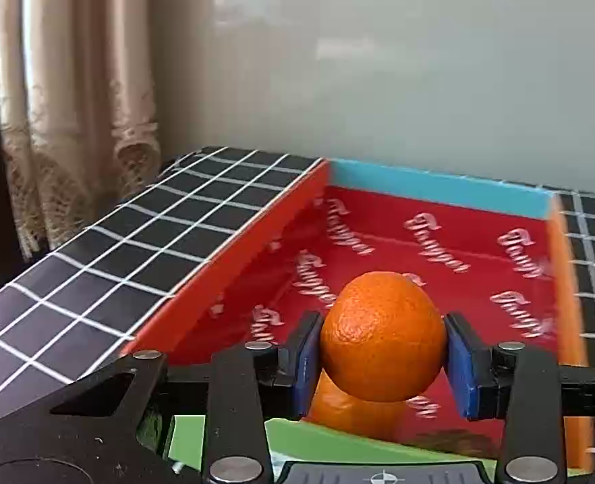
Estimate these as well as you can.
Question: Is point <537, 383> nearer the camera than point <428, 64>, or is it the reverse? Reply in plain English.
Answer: That would be point <537, 383>.

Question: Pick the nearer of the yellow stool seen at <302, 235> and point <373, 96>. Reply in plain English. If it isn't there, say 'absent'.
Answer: absent

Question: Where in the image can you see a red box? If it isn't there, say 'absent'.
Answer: <250, 250>

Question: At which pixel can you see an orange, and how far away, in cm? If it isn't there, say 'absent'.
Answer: <382, 334>, 11.9 centimetres

